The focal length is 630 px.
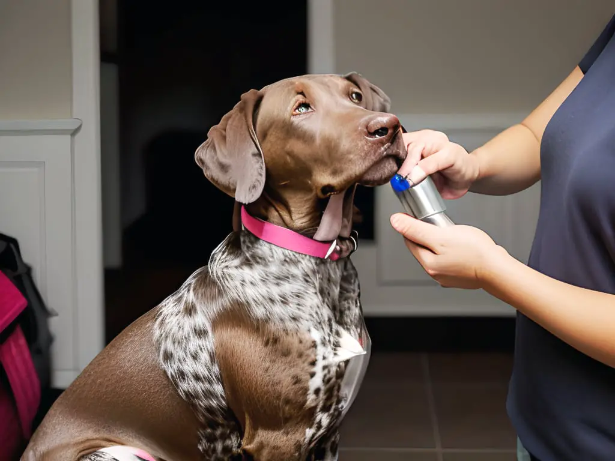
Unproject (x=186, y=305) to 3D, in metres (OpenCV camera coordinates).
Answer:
(-0.26, 0.16, 1.34)

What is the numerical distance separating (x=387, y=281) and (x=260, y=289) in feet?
6.01

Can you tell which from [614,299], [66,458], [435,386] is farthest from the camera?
[435,386]

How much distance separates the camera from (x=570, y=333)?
955 millimetres

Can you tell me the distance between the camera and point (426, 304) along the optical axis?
9.96 feet

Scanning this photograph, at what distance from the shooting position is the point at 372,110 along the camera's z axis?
1.40 metres

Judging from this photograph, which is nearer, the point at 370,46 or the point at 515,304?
the point at 515,304

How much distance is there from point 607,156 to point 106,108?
2.52 m

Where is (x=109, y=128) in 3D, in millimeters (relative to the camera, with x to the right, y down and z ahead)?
(-951, -492, 3018)

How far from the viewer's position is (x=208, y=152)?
1.27 meters

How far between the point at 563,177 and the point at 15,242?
238 centimetres

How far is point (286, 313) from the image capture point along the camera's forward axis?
1248mm

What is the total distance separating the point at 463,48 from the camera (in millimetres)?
2896

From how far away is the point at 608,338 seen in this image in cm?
92

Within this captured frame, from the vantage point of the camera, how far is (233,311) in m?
1.27

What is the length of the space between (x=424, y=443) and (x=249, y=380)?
1269 mm

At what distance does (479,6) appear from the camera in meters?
2.86

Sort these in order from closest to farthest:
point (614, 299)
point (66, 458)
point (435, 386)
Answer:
1. point (614, 299)
2. point (66, 458)
3. point (435, 386)

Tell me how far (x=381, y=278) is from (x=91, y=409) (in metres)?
1.92

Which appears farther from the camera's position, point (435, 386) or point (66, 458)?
point (435, 386)

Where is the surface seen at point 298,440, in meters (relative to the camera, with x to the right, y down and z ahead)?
(-0.02, 0.42, 1.24)

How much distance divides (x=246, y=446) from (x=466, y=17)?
2.31 metres

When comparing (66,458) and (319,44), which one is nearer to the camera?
(66,458)
